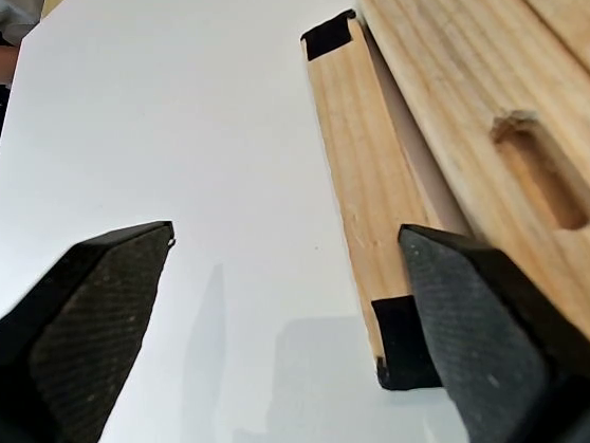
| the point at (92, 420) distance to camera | 6.1 centimetres |
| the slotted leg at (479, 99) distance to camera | 9.1 centimetres |
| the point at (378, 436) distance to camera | 9.0 centimetres |
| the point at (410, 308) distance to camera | 9.5 centimetres |
